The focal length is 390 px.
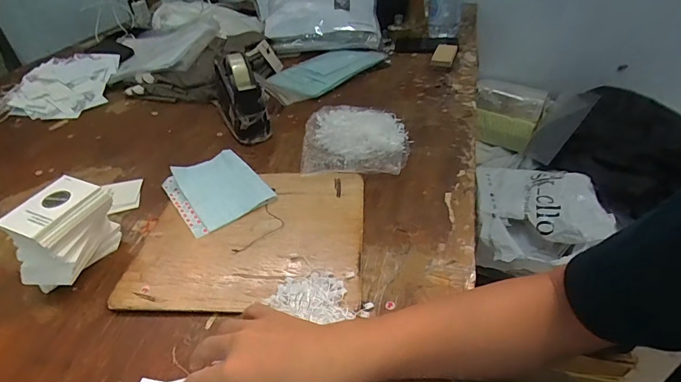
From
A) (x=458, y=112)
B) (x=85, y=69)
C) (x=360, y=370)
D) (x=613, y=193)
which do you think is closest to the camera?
(x=360, y=370)

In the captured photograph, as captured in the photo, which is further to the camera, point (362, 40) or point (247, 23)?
point (247, 23)

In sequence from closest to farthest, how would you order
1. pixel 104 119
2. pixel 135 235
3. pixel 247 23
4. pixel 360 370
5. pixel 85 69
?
pixel 360 370 → pixel 135 235 → pixel 104 119 → pixel 85 69 → pixel 247 23

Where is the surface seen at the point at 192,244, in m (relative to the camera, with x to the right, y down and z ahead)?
(-0.191, 0.069, 0.501)

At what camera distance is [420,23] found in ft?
3.415

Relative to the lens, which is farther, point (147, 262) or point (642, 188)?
point (642, 188)

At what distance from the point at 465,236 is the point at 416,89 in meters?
0.426

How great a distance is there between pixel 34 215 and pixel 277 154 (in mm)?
335

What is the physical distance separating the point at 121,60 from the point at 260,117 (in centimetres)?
59.0

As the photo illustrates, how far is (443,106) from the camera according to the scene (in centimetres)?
74.2

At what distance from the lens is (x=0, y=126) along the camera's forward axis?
792mm

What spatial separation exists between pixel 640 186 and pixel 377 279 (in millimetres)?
949

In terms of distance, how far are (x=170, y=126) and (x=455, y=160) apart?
540mm

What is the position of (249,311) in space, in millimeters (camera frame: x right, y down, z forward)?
(-84, 111, 359)

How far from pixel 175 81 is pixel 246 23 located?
1.353 feet

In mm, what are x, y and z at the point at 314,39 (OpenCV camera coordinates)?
(-66, -384, 979)

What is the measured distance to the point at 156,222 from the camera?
1.788ft

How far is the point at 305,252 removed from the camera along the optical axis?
1.567ft

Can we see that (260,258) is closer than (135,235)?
Yes

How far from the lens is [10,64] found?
1.950 metres

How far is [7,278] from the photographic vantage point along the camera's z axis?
47.8 cm

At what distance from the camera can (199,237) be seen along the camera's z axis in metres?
0.512

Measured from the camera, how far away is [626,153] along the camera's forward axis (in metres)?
1.073
